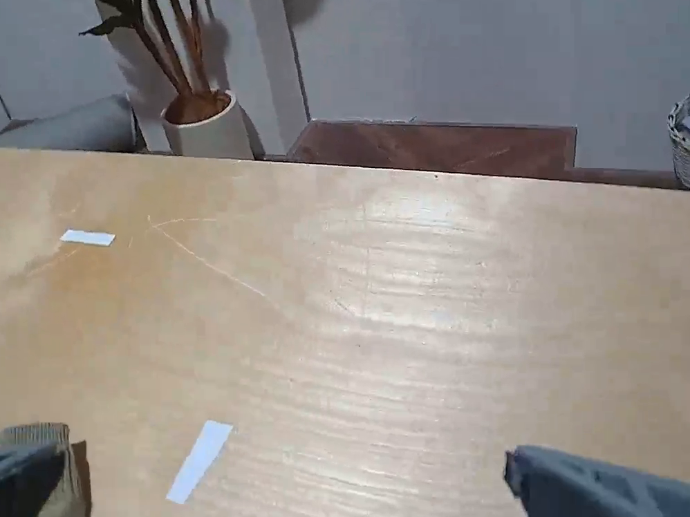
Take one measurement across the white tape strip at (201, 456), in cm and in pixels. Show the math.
Real size ≈ 4.2 cm
Edge pixels: (177, 502), (220, 422)
Size in pixels = √((220 − 177)² + (502 − 422)²) = 91 px
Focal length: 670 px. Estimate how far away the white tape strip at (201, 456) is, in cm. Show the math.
Distance = focal length × real size ÷ size in pixels = 670 × 4.2 ÷ 91 = 30.9 cm
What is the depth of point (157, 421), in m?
0.332
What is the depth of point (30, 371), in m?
0.378
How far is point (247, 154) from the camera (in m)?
1.901
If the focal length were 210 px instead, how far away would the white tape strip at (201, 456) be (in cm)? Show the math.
Distance = focal length × real size ÷ size in pixels = 210 × 4.2 ÷ 91 = 9.7 cm
